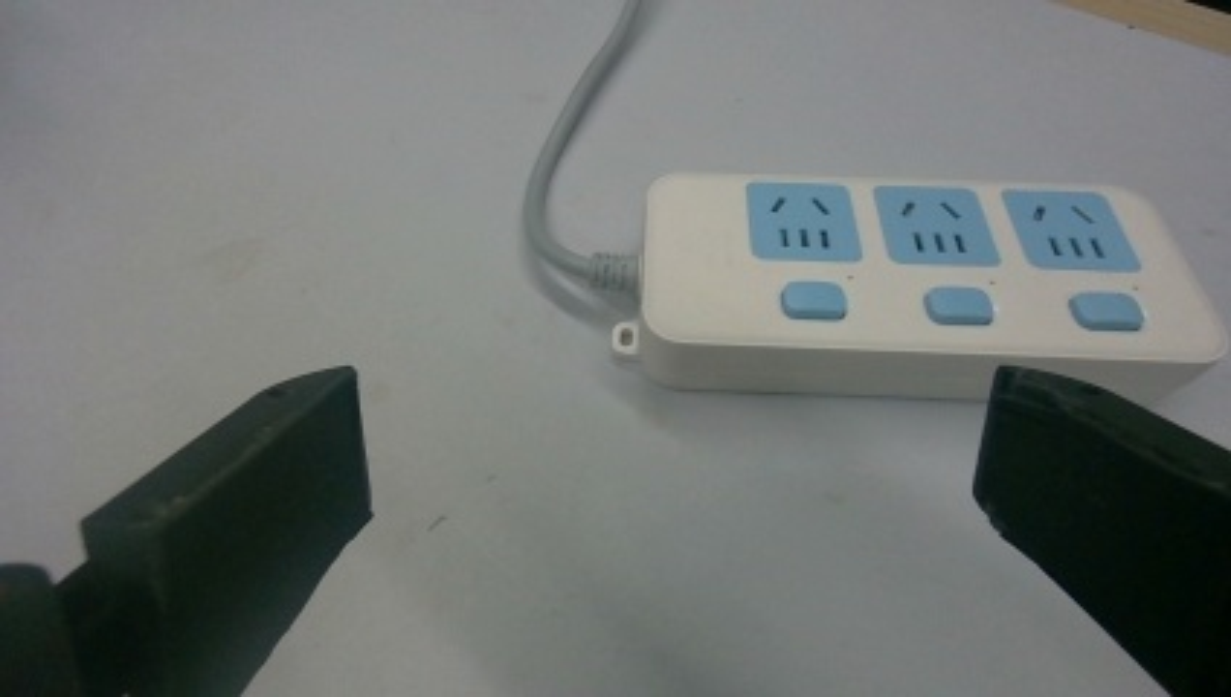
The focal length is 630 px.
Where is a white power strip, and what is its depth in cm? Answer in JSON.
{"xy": [933, 283], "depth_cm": 18.8}
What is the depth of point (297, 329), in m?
0.221
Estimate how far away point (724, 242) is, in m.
0.199
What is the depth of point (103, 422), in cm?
20.1
